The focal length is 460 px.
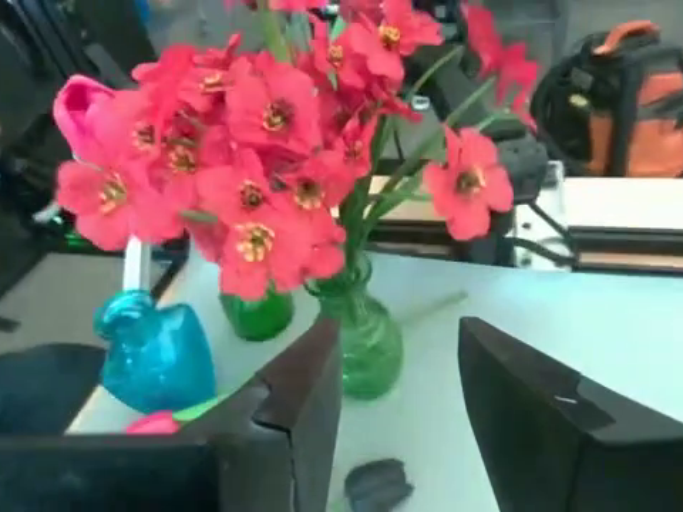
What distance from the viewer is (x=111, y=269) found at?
1968mm

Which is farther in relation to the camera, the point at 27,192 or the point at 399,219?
the point at 27,192

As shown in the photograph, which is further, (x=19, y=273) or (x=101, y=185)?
(x=19, y=273)

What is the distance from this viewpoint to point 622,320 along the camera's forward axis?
39.0cm

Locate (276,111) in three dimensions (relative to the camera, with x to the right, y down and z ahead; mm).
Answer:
(-22, -48, 155)

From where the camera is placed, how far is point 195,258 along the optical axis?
1.845ft

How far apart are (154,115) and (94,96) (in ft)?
0.165

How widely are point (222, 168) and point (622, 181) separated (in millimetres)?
525

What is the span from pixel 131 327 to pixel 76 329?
1.644 meters

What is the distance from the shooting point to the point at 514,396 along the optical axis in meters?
0.075

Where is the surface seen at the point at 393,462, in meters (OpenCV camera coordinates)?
(0.037, 0.147, 0.323)

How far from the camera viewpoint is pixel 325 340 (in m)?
0.091

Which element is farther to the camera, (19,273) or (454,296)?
(19,273)

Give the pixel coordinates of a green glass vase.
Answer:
(369, 349)

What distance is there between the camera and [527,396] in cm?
7.1

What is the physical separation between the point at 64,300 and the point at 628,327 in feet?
6.656

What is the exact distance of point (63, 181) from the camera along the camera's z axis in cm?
14.5

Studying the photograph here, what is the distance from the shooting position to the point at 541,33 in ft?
8.499
